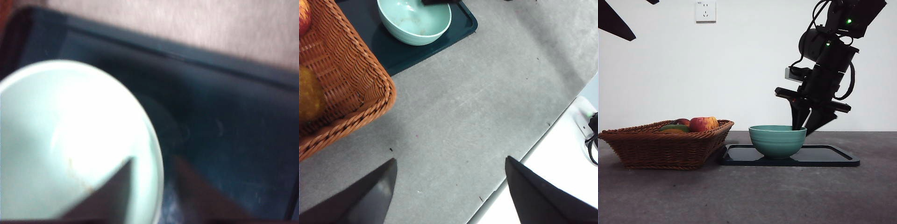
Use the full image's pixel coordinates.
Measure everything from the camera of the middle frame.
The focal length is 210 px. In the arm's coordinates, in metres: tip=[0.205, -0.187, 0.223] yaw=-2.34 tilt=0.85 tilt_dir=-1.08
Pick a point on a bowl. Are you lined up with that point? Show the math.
Bowl: pixel (413, 23)
Where the gripper would land if lowered straight down: (405, 192)
Gap right in the image: about -0.014 m, ignoring height (the point only appears right of the landing spot because of the viewpoint)
Gap up in the image: about 0.290 m
Image right, in the arm's axes = (cos(yaw), sin(yaw)) = (cos(-2.34), sin(-2.34)) = (-0.696, -0.718)
Image up, in the arm's axes = (-sin(yaw), cos(yaw)) = (0.718, -0.696)
Move = gap right * image right + gap up * image up = -0.014 * (-0.696, -0.718) + 0.290 * (0.718, -0.696) = (0.218, -0.192) m
New position = tip + move = (0.205, -0.187) + (0.218, -0.192) = (0.423, -0.379) m
Length of the move = sqrt(0.218^2 + (-0.192)^2) = 0.290 m
Lined up (within 0.02 m)? 0.290 >= 0.02, so no
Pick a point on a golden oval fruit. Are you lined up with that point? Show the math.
Golden oval fruit: pixel (307, 95)
Where the gripper would land if lowered straight down: (405, 192)
Gap right in the image: about -0.127 m
Gap up in the image: about 0.095 m
Image right, in the arm's axes = (cos(yaw), sin(yaw)) = (cos(-2.34), sin(-2.34)) = (-0.696, -0.718)
Image up, in the arm's axes = (-sin(yaw), cos(yaw)) = (0.718, -0.696)
Move = gap right * image right + gap up * image up = -0.127 * (-0.696, -0.718) + 0.095 * (0.718, -0.696) = (0.157, 0.025) m
New position = tip + move = (0.205, -0.187) + (0.157, 0.025) = (0.362, -0.162) m
Length of the move = sqrt(0.157^2 + 0.025^2) = 0.159 m
Lined up (within 0.02 m)? 0.159 >= 0.02, so no
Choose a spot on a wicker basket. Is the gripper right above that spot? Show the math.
Wicker basket: pixel (350, 79)
Where the gripper would land if lowered straight down: (405, 192)
Gap right in the image: about -0.095 m
Gap up in the image: about 0.149 m
Image right, in the arm's axes = (cos(yaw), sin(yaw)) = (cos(-2.34), sin(-2.34)) = (-0.696, -0.718)
Image up, in the arm's axes = (-sin(yaw), cos(yaw)) = (0.718, -0.696)
Move = gap right * image right + gap up * image up = -0.095 * (-0.696, -0.718) + 0.149 * (0.718, -0.696) = (0.173, -0.035) m
New position = tip + move = (0.205, -0.187) + (0.173, -0.035) = (0.378, -0.222) m
Length of the move = sqrt(0.173^2 + (-0.035)^2) = 0.177 m
Lined up (within 0.02 m)? 0.177 >= 0.02, so no
